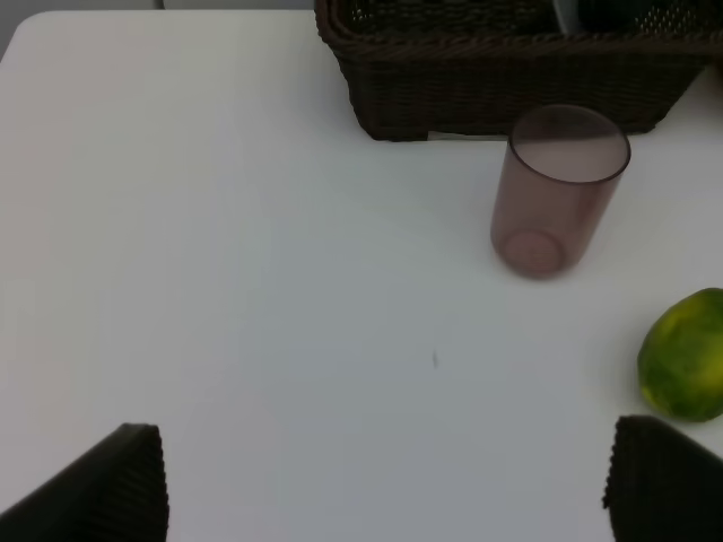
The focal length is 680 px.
The spot at pixel (186,233) sits 46.2 cm from the camera.
The spot at pixel (656,267) appears at a camera distance of 45.1 cm.
Looking through the camera, the spot at pixel (324,434) is about 37.2 cm away.
